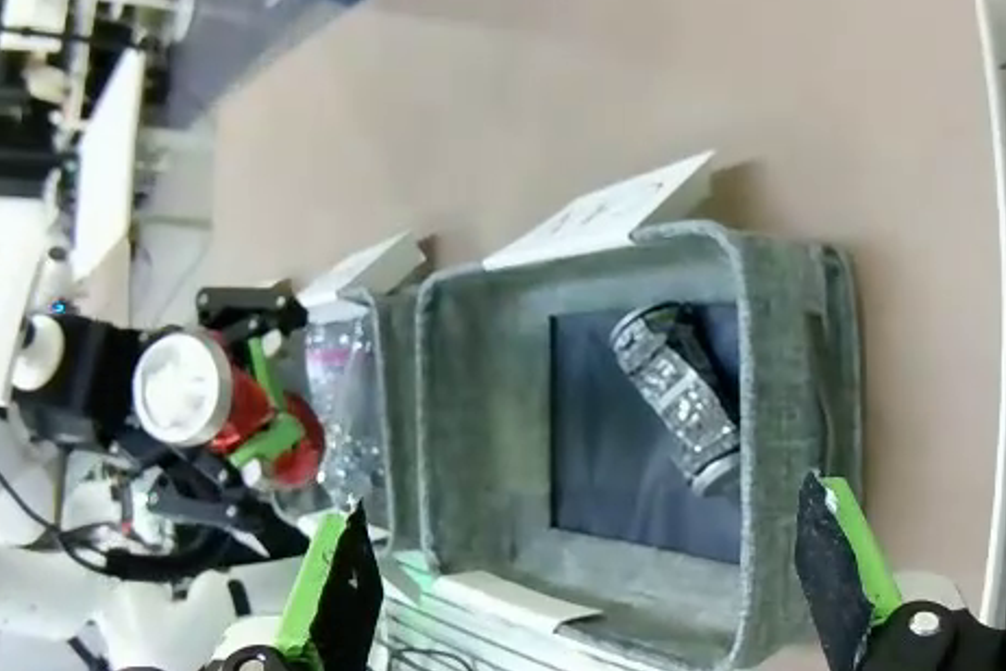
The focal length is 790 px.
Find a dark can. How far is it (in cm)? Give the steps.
Pixel: (682, 399)
Endpoints: (643, 309), (718, 493)
Size in the image = √((718 − 643)² + (493 − 309)²) = 199 px
Actual size ≈ 11.6 cm
Depth = focal length × actual size / size in the image = 790 × 11.6 / 199 = 46.1 cm
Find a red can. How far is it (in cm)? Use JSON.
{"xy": [207, 391], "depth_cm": 34.3}
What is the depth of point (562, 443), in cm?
58.1
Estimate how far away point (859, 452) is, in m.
0.394
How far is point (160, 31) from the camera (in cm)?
421.9
